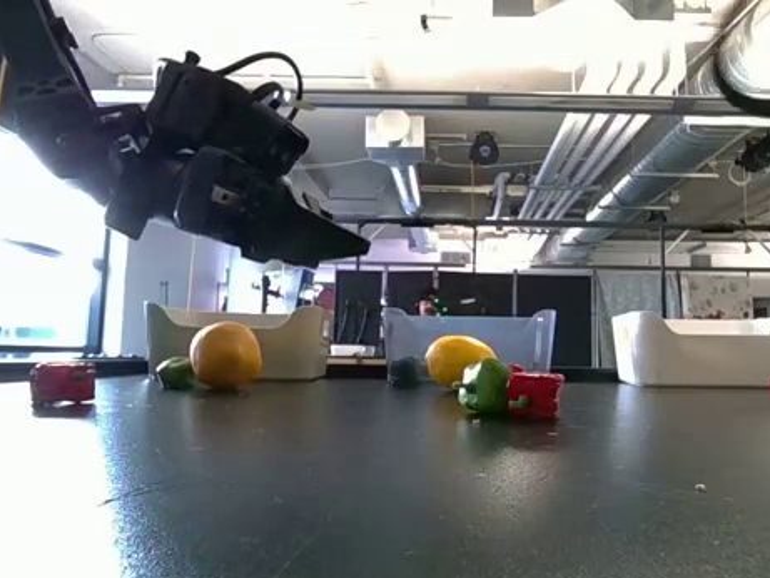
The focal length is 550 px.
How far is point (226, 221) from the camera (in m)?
0.385
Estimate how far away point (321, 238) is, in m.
0.413
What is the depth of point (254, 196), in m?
0.403
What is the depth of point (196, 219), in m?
0.343
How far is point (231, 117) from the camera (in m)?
0.465
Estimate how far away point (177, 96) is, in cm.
44.5
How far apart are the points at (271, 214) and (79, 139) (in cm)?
15.6
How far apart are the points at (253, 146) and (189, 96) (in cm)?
8.3
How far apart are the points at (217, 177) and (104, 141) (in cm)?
13.7
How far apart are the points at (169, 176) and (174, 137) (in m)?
0.043
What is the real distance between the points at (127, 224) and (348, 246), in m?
0.194
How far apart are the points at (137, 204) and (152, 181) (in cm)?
2.7
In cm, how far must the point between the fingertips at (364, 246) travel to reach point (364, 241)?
0.5
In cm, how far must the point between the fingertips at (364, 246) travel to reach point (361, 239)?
0.7
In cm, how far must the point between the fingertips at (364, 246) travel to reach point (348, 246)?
1.3
